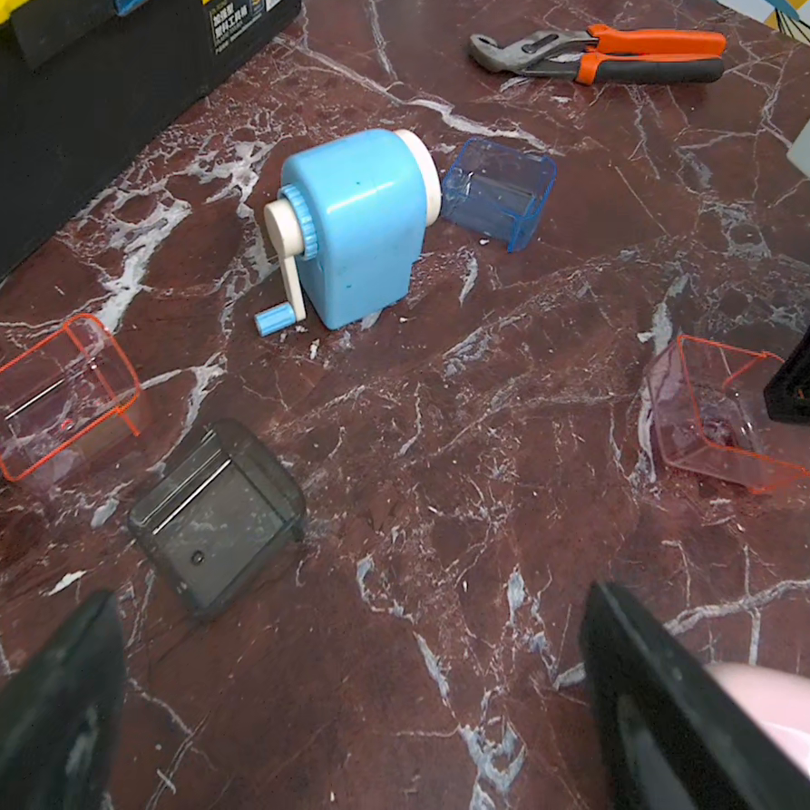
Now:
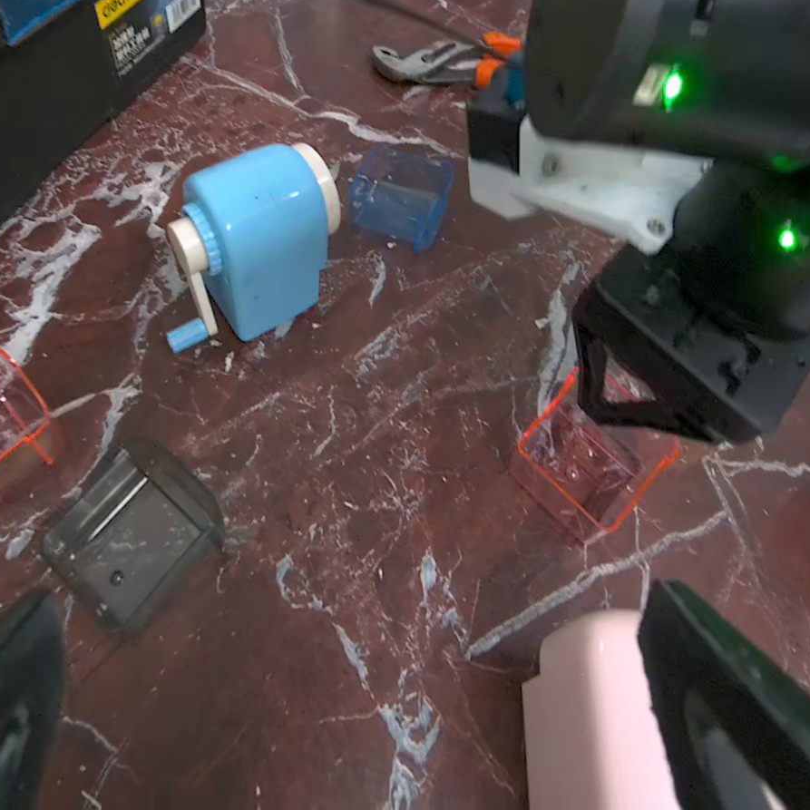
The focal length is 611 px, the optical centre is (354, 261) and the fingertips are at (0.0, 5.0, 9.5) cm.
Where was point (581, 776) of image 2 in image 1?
out of view
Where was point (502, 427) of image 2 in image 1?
[598, 444]
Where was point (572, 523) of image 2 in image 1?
[675, 556]
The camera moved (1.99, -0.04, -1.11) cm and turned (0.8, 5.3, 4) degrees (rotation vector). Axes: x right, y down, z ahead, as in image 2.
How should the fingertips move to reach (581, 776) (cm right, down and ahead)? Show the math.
Match in image 1: out of view, so can't triangulate
Estimated depth ≈ 18.1 cm
Right of the camera ≈ 6.7 cm
Down from the camera ≈ 14.3 cm
Offset = (right, down, depth) − fingertips = (6.7, 14.3, 18.1) − (0.0, 5.0, 9.5) = (6.7, 9.3, 8.6) cm
Between the fingers? no
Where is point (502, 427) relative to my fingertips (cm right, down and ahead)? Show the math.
Match in image 1: (598, 444)
Lens distortion: small
Without the rotation = (598, 444) rotated by (-0.8, -5.3, -4) degrees = (547, 432)
Shift in x = 547 − 502 = 45 px
Pixels from centre = 547 − 354 = 193 px
Depth = (focal length × move right − pixels from centre × move ahead) ÷ shift = (611 × 1.99 − 193 × (-1.11)) ÷ 45 = (1215.89 − (-214.23)) ÷ 45 = 1430.12 ÷ 45 = 31.8 cm
Right of the camera ≈ 7.7 cm
Down from the camera ≈ 8.1 cm
Offset = (right, down, depth) − fingertips = (7.7, 8.1, 31.8) − (0.0, 5.0, 9.5) = (7.7, 3.1, 22.3) cm
Between the fingers? no
